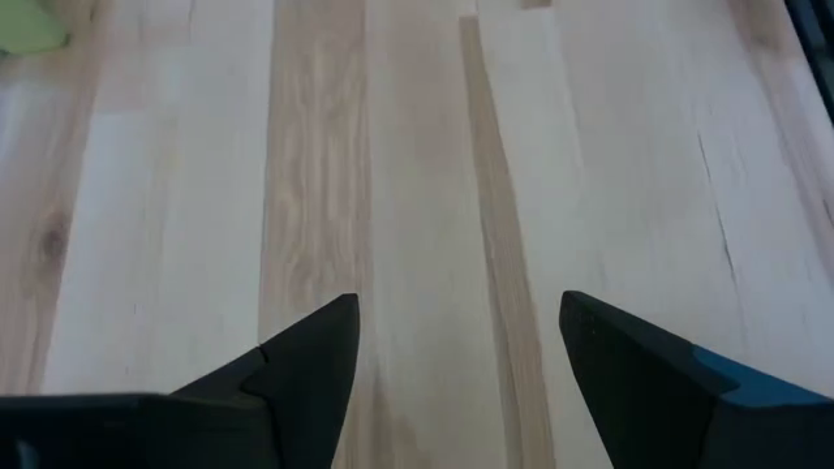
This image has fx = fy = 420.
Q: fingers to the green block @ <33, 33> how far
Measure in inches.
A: Approximately 9.8 in.
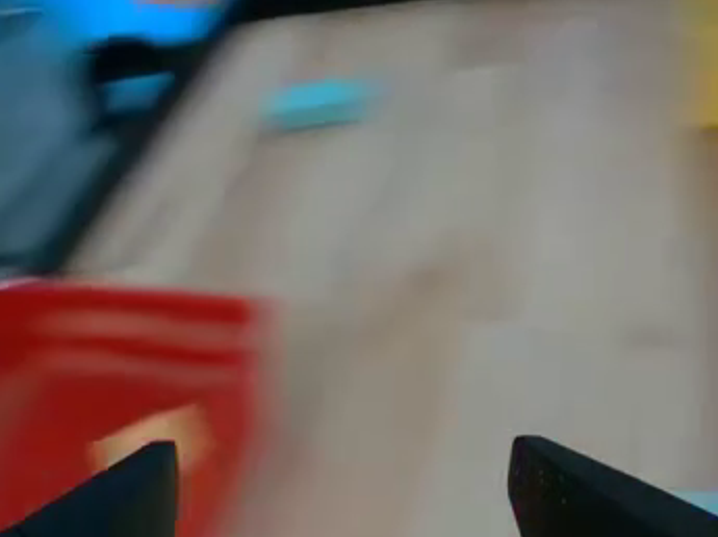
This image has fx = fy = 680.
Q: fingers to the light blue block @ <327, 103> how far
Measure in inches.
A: Approximately 14.0 in.
